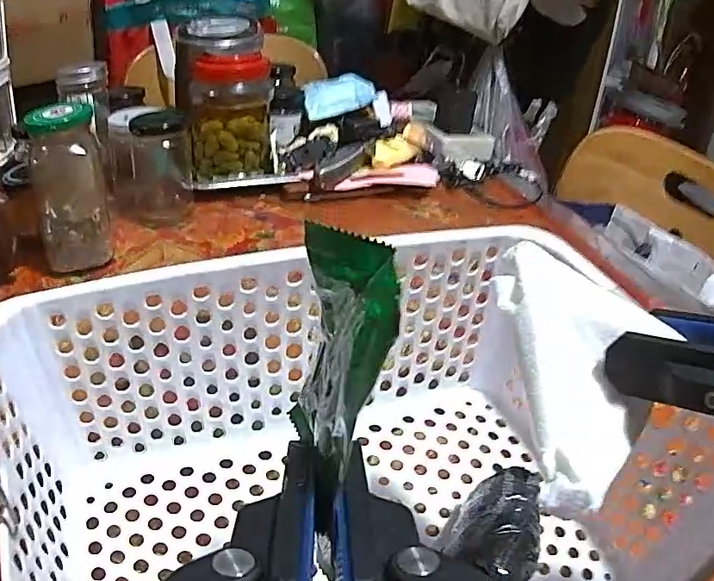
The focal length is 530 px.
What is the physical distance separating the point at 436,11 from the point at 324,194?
443mm

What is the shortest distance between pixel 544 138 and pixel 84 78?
83.2 cm

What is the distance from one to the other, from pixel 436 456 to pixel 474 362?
2.73 inches

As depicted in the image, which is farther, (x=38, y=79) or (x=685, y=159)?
(x=38, y=79)

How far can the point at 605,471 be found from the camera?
0.13 metres

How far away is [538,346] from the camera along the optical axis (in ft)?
0.51

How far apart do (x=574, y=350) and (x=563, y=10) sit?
93.7 centimetres

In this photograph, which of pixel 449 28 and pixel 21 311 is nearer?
pixel 21 311

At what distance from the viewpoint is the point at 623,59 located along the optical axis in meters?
1.96

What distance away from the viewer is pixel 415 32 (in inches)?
41.32

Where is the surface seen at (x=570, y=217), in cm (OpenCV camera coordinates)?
(27.2, -9.4, 63.4)

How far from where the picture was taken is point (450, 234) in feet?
0.93

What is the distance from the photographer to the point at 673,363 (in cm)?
12.9

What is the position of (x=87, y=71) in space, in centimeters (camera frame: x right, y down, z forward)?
(-28.0, -23.7, 47.5)

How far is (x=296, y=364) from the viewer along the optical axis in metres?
0.28

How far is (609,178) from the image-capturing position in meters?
0.75

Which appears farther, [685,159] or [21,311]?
[685,159]

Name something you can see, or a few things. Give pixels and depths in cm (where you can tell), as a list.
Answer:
- basket (164, 295): 23.2 cm
- black wrapper (495, 527): 22.4 cm
- green packet (349, 338)
